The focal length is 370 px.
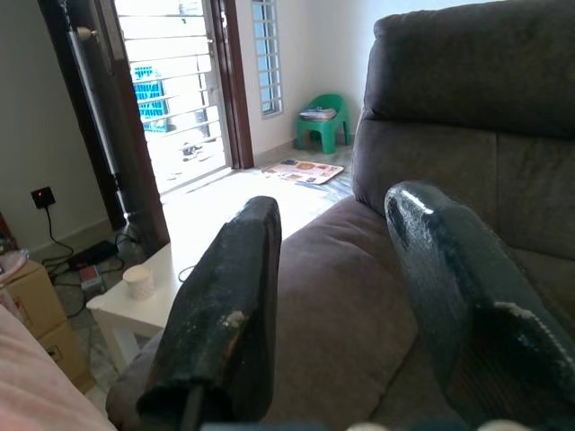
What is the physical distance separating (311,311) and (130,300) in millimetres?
596

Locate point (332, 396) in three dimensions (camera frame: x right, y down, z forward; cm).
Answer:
(5.4, 22.3, 43.6)

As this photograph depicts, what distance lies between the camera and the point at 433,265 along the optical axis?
6.9cm

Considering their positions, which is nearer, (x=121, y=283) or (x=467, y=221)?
(x=467, y=221)

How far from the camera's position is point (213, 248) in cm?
7.0

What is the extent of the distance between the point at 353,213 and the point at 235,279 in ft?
2.398

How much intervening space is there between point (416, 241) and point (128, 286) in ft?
3.126

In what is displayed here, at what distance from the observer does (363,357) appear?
0.496 m

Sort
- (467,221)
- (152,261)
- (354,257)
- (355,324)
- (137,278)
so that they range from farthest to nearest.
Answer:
(152,261)
(137,278)
(354,257)
(355,324)
(467,221)

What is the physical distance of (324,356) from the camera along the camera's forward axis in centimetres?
46.1

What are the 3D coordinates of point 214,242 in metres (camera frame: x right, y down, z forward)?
(-0.015, 0.006, 0.072)

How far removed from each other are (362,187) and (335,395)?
0.471 meters

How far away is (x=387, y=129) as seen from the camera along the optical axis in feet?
2.552

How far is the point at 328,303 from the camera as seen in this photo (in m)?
0.523

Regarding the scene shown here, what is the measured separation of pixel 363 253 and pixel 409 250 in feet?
1.901

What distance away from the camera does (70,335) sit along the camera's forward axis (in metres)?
1.033

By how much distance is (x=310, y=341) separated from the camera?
0.466m

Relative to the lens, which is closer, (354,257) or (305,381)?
(305,381)

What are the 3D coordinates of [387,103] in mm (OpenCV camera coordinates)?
(211, -227, 773)

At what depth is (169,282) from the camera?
970 mm

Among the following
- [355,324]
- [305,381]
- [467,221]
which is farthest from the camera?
[355,324]

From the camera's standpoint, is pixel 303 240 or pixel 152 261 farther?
pixel 152 261

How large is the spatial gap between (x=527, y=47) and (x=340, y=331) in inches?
21.61
